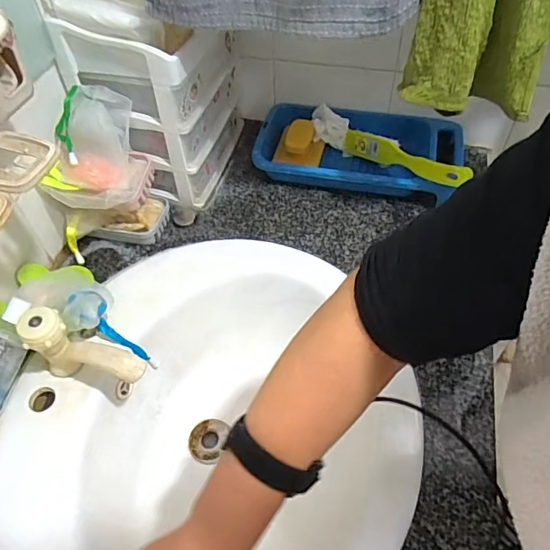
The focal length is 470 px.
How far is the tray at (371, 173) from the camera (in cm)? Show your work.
Edge pixels: (255, 138), (463, 164)
Physical span ≈ 34.2 cm
Span in pixels = √((463 - 255)² + (164 - 138)²) = 210 px
Depth = focal length × physical span / span in pixels = 470 × 34.2 / 210 = 76.5 cm
